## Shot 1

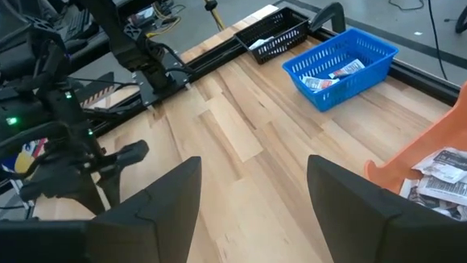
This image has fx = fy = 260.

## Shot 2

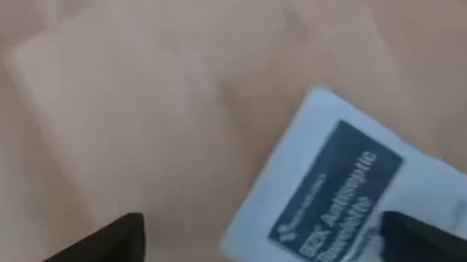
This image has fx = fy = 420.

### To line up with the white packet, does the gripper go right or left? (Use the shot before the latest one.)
right

